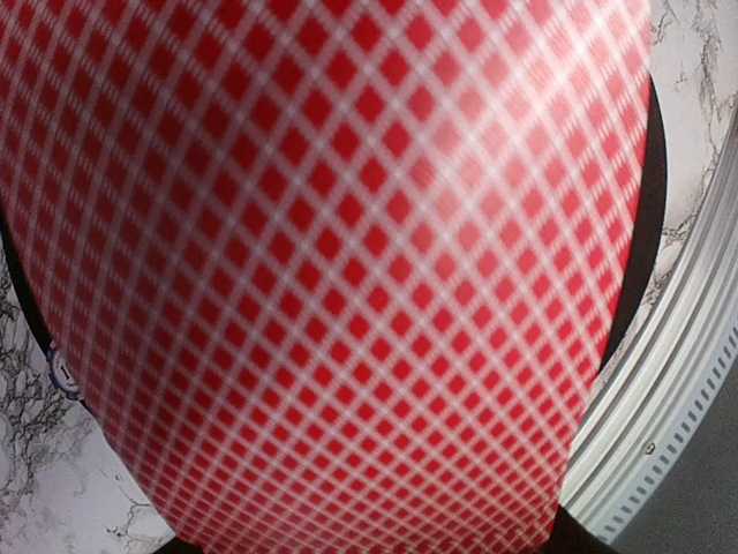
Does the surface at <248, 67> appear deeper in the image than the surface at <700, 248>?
No.
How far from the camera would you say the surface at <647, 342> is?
22.9 cm.
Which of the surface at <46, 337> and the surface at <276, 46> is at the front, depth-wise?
The surface at <276, 46>.
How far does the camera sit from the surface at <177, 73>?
3.5 cm.
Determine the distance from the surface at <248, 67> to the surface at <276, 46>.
0.4 cm.
